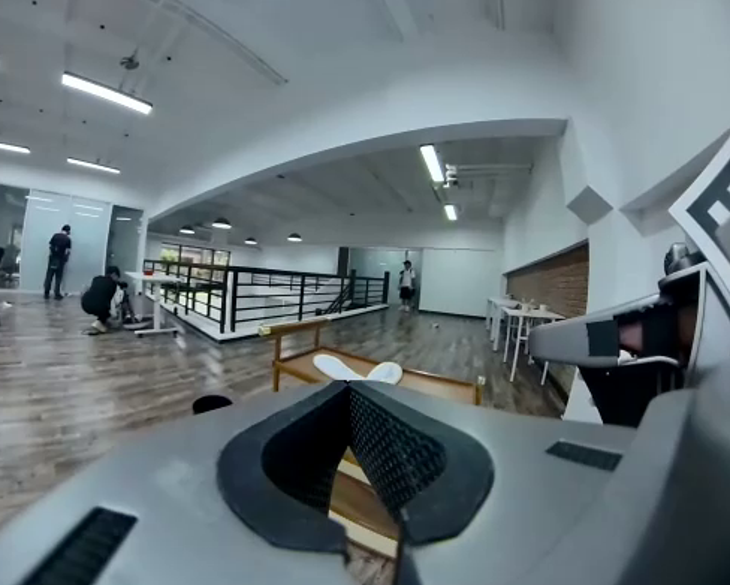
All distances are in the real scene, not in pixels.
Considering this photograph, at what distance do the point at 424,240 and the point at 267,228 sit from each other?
4220 millimetres

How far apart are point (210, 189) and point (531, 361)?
17.265 feet

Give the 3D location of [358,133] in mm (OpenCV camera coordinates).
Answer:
(-35, -1335, 1653)

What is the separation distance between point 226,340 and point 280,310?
1276 millimetres

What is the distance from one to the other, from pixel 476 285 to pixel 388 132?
16.893ft

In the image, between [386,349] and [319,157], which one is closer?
[319,157]

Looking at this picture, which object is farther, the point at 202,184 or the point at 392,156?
the point at 392,156

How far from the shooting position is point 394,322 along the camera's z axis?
5.370 metres

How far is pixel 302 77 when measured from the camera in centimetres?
191.6

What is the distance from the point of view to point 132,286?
3.873m

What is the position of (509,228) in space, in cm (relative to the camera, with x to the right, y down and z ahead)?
(338.3, -143.1, 474.6)

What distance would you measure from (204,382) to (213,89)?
3.682m

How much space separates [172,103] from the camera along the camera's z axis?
2.086 meters

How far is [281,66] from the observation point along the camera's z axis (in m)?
1.783

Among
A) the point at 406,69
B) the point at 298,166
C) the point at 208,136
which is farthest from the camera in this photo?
the point at 208,136

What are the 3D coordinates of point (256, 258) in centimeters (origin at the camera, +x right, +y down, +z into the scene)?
(-279.8, -86.7, 541.6)

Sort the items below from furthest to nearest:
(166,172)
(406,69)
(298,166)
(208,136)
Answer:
(166,172), (208,136), (298,166), (406,69)

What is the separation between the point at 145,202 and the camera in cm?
377.0

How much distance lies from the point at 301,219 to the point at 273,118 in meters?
3.506

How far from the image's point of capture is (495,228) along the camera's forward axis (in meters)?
5.422

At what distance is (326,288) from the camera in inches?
189.82

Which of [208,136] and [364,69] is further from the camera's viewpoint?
[208,136]

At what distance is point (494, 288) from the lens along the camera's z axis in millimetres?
5616
